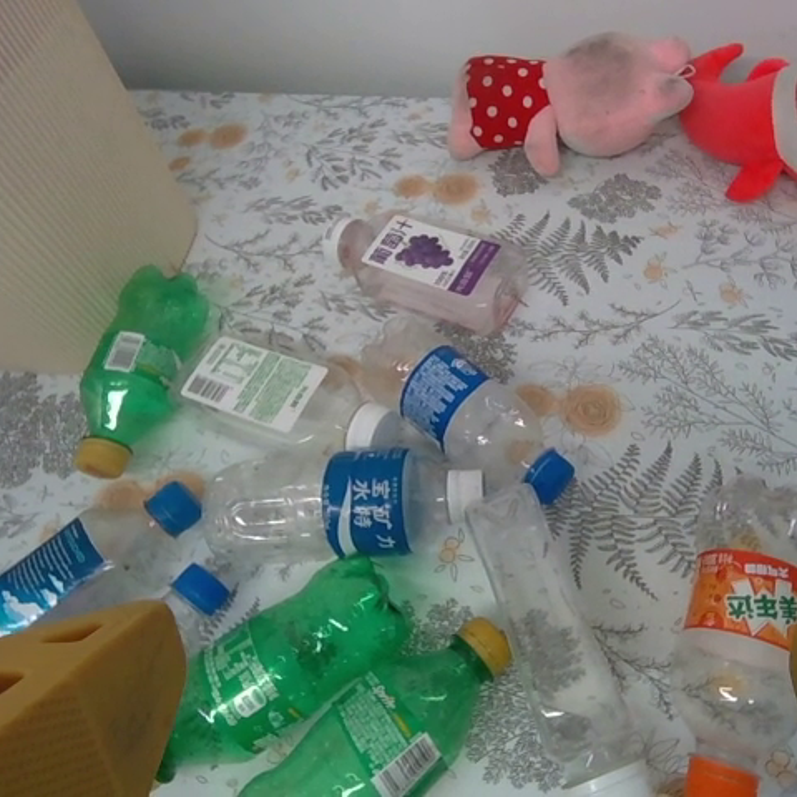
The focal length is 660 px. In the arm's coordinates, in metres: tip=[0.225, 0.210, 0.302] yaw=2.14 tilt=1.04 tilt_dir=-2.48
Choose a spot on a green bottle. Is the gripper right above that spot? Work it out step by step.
Green bottle: at (273, 671)
Where the gripper would land: (569, 758)
Gap right in the picture ~ -0.142 m
Gap up in the picture ~ 0.038 m
Picture right, in the arm's axes = (cos(yaw), sin(yaw)) = (cos(2.14), sin(2.14)) = (-0.539, 0.842)
Picture up, in the arm's axes = (-sin(yaw), cos(yaw)) = (-0.842, -0.539)
Move = gap right * picture right + gap up * picture up = -0.142 * (-0.539, 0.842) + 0.038 * (-0.842, -0.539) = (0.045, -0.140) m
Goal = tip + move = (0.225, 0.210) + (0.045, -0.140) = (0.270, 0.070) m
Length of the move = sqrt(0.045**2 + (-0.140)**2) = 0.147 m
Lined up (within 0.02 m)? 0.147 >= 0.02, so no
